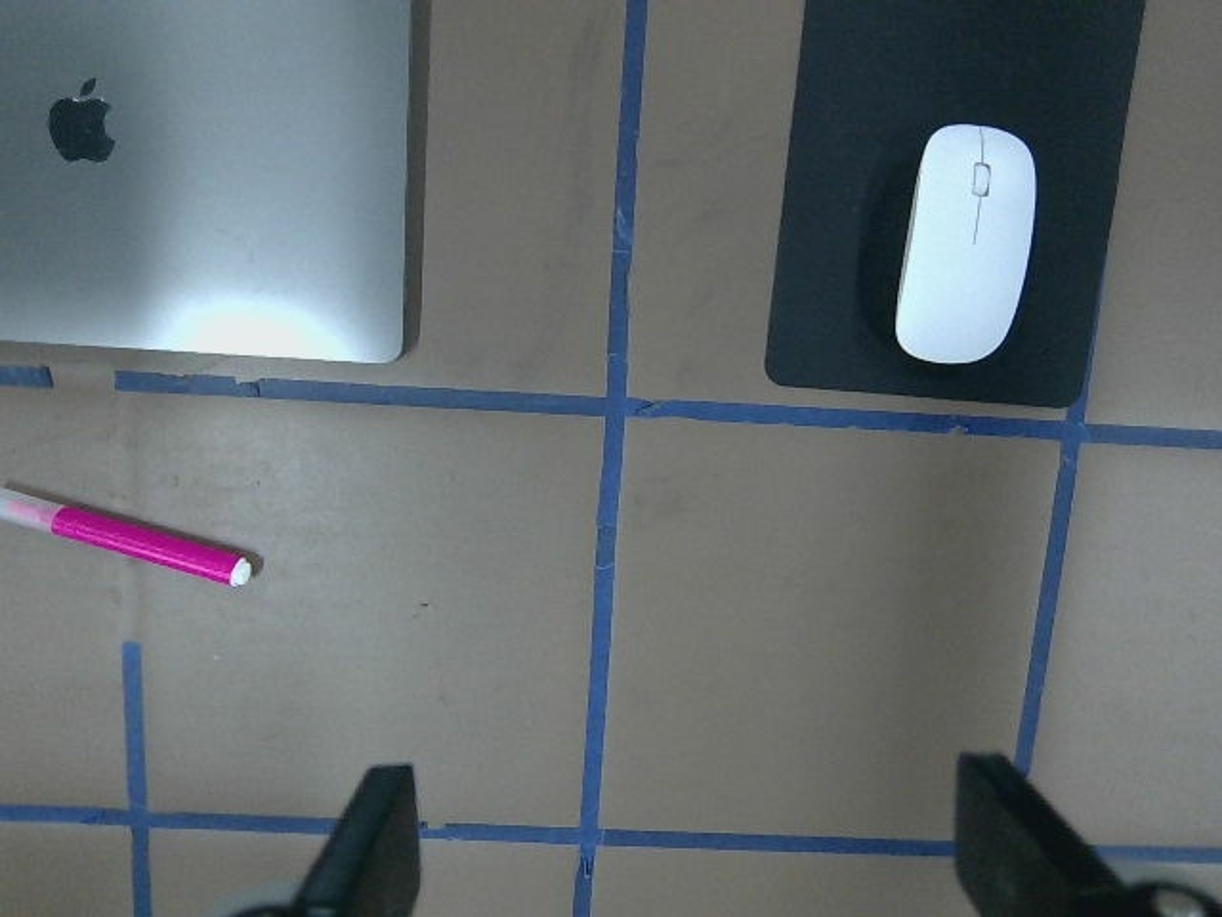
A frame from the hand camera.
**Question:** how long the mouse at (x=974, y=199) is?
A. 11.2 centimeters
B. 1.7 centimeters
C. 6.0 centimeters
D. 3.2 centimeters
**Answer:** A. 11.2 centimeters

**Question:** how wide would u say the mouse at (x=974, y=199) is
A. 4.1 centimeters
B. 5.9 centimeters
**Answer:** B. 5.9 centimeters

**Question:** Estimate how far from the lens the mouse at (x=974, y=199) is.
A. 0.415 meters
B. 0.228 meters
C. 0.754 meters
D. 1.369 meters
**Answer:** A. 0.415 meters

